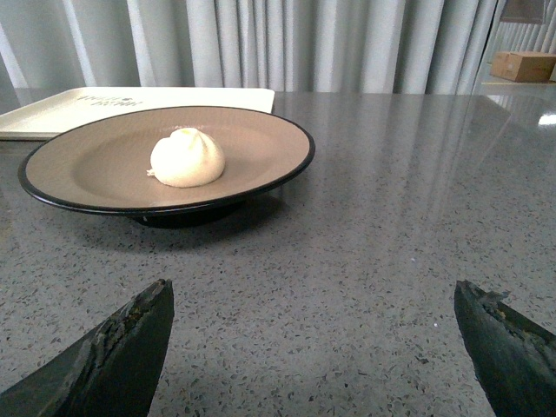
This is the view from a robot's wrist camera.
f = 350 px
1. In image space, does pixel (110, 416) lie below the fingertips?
Yes.
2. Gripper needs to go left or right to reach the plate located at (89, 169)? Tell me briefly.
left
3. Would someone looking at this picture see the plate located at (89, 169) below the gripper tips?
No.
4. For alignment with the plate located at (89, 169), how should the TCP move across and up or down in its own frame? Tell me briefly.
Shift 6.4in left and 1.6in down.
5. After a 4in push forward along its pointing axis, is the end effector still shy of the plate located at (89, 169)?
Yes.
